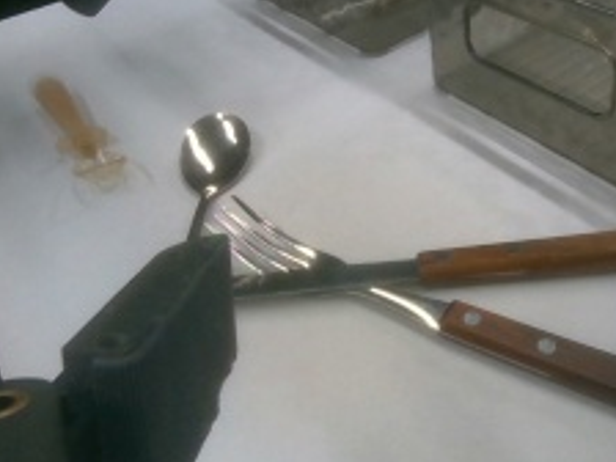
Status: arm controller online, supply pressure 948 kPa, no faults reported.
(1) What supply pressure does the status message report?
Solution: The reported supply pressure is 948 kPa.
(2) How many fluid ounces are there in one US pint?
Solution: There are 16 US fluid ounces in one US pint.
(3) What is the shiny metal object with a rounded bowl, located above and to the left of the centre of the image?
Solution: A spoon
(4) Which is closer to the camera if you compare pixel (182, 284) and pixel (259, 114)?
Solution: pixel (182, 284)
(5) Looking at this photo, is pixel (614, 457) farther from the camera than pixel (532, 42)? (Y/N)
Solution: N
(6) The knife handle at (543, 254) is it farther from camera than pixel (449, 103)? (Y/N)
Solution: N
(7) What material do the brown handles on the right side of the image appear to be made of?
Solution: They appear to be made of wood.
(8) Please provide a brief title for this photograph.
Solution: Cutlery on a White Surface
